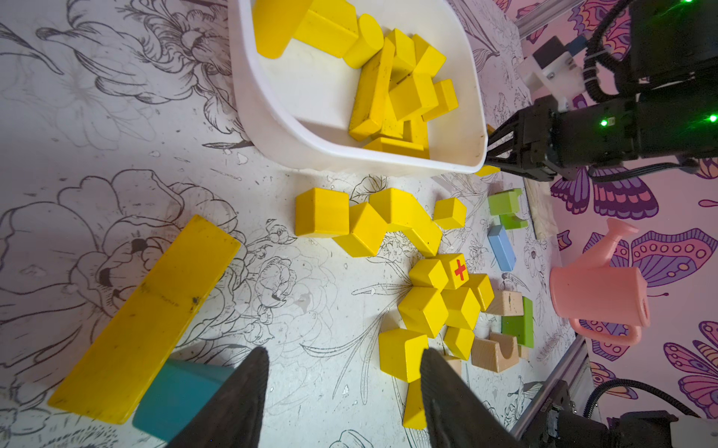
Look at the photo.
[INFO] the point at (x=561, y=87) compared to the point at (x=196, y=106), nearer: The point at (x=196, y=106)
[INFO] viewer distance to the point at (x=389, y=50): 23 centimetres
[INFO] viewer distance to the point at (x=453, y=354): 28 centimetres
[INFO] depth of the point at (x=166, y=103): 15 centimetres
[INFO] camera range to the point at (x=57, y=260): 12 centimetres
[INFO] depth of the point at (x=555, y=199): 61 centimetres
